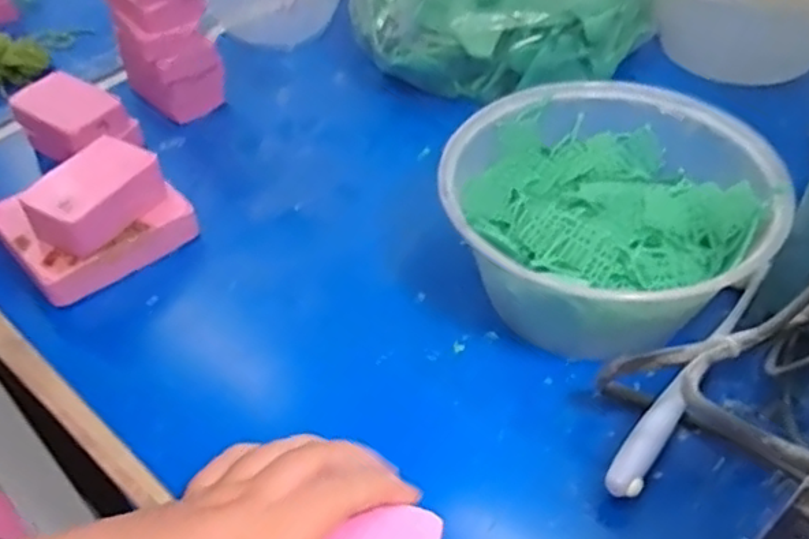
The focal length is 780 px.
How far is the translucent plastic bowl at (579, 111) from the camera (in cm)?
42.0
